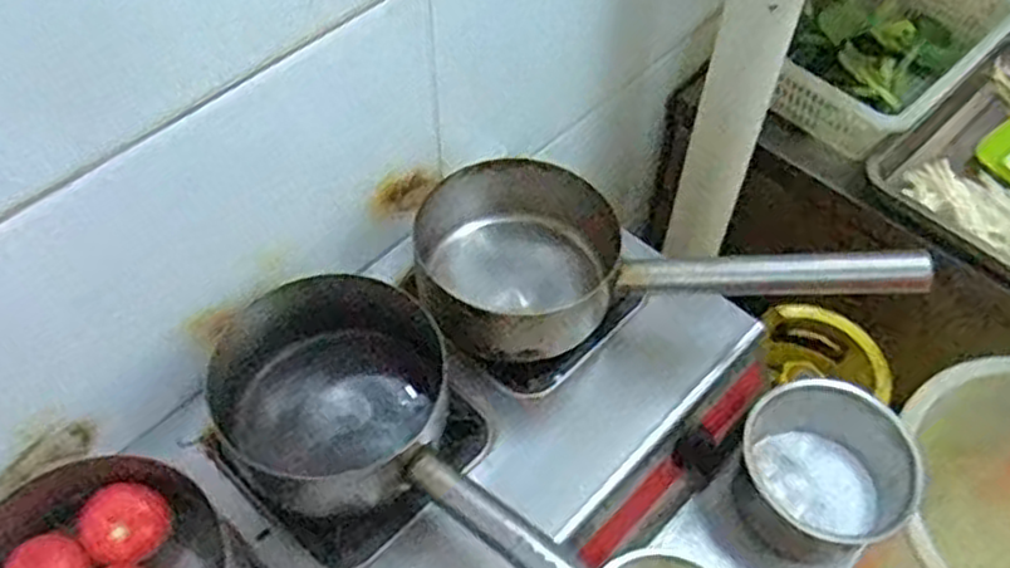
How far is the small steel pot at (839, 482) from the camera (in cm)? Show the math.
Edges: (733, 481), (923, 480)
Actual size ~ 17.6 cm
Apparent size = sqrt((923 - 733)**2 + (481 - 480)**2) = 190 px
Focal length ~ 870 px
Distance = focal length * actual size / apparent size = 870 * 17.6 / 190 = 80.6 cm
